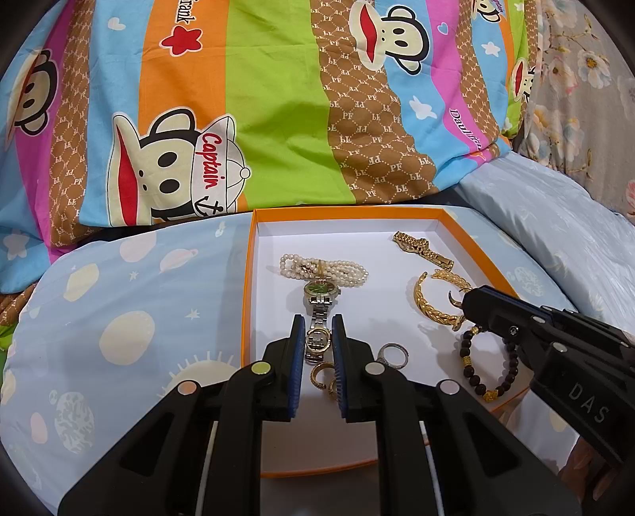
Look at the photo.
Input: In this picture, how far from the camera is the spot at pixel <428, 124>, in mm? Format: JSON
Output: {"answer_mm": 372}
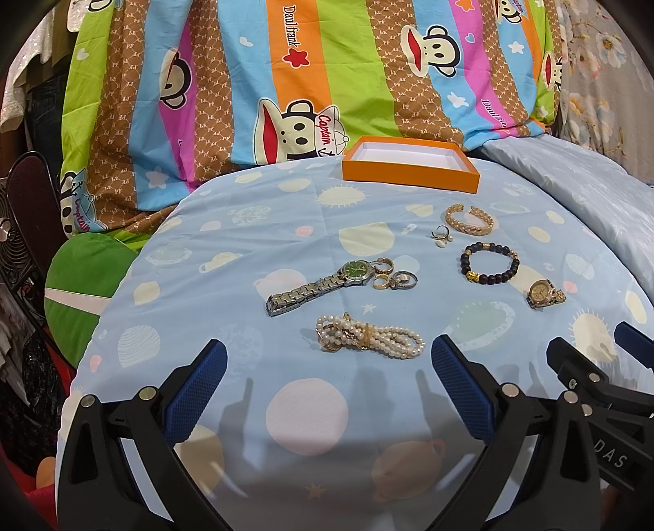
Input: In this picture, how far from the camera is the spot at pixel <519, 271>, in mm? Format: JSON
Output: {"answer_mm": 187}
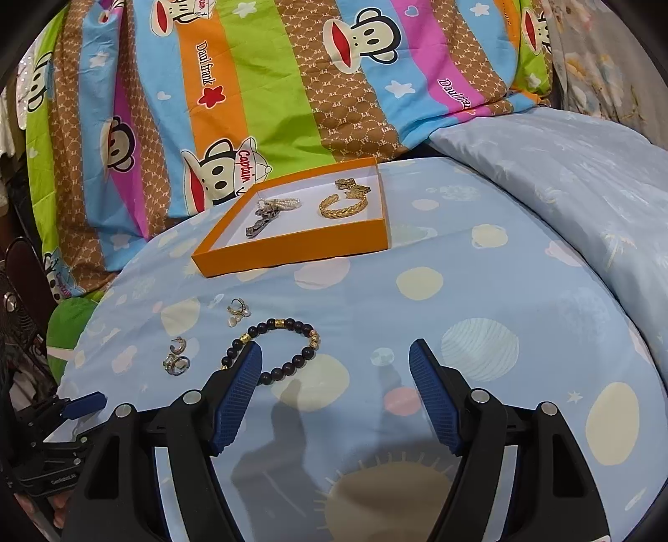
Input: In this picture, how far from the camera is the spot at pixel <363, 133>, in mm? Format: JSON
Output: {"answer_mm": 429}
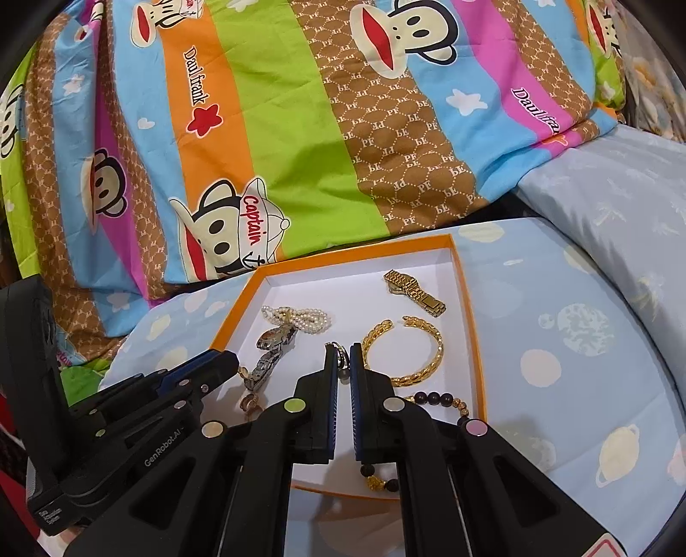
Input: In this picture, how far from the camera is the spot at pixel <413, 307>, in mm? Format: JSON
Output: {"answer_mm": 211}
